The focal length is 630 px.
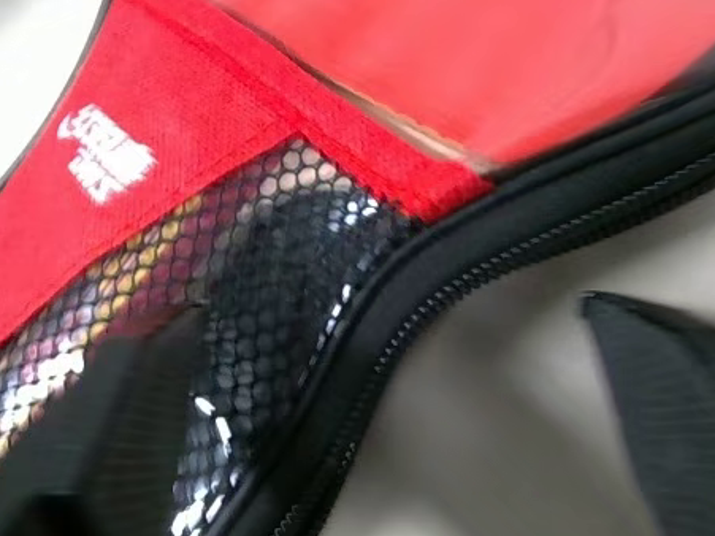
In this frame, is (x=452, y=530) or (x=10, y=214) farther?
(x=10, y=214)

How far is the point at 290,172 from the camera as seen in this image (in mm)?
117

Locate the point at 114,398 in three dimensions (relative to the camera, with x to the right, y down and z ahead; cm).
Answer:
(-2.7, 1.4, 6.8)

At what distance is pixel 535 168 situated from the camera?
100 mm

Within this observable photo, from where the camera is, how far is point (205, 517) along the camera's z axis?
0.335ft

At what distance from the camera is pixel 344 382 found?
105mm

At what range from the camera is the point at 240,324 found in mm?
112

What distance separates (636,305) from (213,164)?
8.1 centimetres

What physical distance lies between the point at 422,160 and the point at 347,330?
0.03 m

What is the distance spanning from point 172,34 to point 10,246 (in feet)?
0.21

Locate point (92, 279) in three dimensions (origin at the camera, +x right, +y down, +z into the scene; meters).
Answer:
(-0.056, 0.003, 0.129)

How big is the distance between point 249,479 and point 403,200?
2.08 inches

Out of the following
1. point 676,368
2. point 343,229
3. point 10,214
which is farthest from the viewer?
point 10,214

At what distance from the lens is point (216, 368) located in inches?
4.32

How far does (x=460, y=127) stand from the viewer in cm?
11.5

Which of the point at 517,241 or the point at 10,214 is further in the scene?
the point at 10,214

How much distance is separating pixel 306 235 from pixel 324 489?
1.76 inches

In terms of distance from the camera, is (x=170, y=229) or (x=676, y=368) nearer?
(x=676, y=368)

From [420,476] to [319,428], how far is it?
0.02m

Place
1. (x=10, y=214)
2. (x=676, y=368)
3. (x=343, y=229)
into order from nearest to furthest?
1. (x=676, y=368)
2. (x=343, y=229)
3. (x=10, y=214)

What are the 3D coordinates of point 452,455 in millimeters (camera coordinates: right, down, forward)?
(17, 33, 112)

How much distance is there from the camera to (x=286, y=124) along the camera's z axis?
0.392ft

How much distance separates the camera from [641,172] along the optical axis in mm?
97
